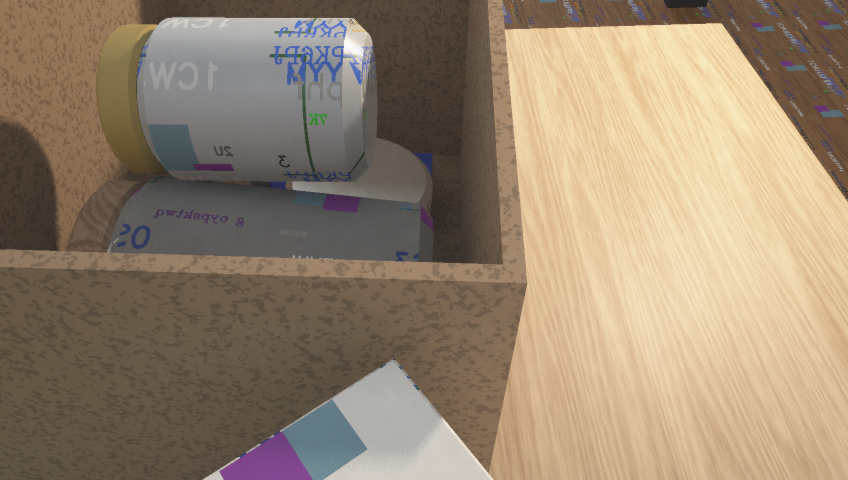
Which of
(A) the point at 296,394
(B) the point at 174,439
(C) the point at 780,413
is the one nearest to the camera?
(A) the point at 296,394

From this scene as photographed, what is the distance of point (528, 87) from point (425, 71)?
0.155 m

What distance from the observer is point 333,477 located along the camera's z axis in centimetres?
13.0

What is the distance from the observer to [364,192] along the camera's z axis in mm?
358

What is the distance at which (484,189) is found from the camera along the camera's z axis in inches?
8.55

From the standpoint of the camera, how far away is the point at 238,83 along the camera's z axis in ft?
0.738

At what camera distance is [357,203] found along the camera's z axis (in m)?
0.260

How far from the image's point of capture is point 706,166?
499 mm

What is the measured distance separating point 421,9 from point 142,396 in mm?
305

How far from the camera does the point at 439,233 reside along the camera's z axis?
0.447 m

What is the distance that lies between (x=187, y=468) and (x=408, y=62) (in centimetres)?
30.2

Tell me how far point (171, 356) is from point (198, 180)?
107 millimetres

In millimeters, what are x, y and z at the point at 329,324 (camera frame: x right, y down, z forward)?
(-24, 21, 160)

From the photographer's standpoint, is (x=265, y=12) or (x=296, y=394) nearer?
(x=296, y=394)

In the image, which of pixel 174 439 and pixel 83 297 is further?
pixel 174 439

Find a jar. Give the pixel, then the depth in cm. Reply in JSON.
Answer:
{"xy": [241, 99], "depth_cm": 22.5}

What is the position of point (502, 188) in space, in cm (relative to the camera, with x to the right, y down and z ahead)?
(2.0, -1.3, 16.5)

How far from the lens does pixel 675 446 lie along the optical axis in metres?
0.347
